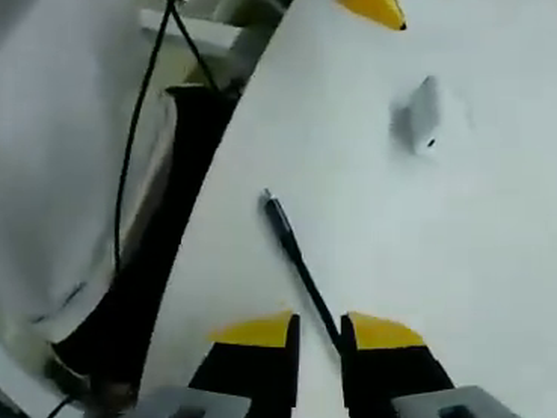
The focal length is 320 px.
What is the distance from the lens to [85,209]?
25.9 centimetres

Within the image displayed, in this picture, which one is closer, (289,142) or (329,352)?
(329,352)

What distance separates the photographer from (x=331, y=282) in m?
0.157

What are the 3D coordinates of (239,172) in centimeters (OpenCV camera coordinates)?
(-2.1, -1.9, 17.0)

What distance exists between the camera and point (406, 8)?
0.280 metres

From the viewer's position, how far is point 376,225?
17.4cm

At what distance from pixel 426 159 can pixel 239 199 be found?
130mm

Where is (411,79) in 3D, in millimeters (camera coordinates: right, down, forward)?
(108, -106, 230)

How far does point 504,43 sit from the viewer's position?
323 millimetres

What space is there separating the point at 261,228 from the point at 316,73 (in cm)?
12.0

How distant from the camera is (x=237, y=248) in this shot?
0.509 ft

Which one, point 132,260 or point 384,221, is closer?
point 384,221

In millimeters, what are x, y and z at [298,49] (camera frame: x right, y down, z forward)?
(12, -118, 214)

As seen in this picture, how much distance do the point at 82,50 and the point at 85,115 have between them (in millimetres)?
54

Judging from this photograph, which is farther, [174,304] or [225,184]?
[225,184]

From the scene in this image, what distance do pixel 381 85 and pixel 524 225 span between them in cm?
16.3

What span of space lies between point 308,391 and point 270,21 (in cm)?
139.4

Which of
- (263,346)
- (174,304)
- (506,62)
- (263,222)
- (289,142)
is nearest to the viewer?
(263,346)

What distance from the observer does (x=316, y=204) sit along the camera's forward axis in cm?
17.1

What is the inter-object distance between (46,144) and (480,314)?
1.079 feet

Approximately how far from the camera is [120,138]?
272 millimetres

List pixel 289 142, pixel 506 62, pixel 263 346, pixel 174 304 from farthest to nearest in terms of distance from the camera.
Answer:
pixel 506 62 > pixel 289 142 > pixel 174 304 > pixel 263 346

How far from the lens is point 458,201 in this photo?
0.631 ft
